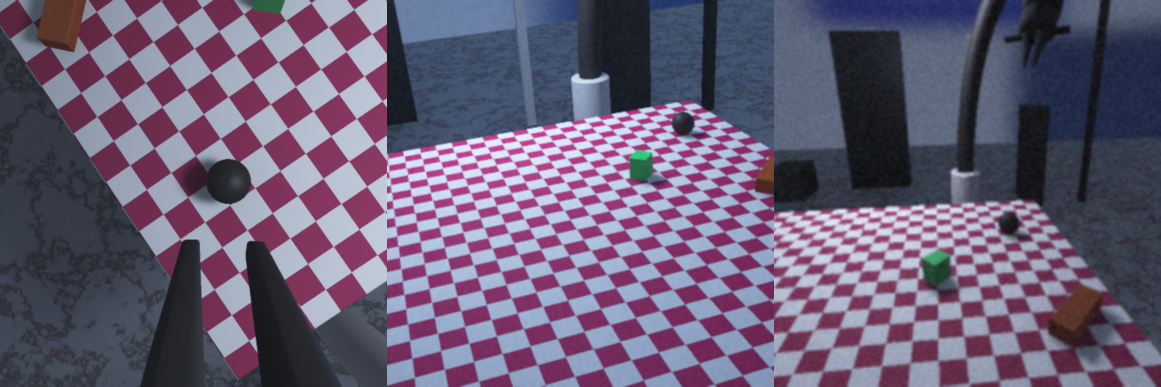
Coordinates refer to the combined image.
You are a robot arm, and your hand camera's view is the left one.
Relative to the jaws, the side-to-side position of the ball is 0.026 metres right.
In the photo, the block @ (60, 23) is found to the left of the gripper.
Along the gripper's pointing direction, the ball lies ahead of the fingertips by 0.227 metres.
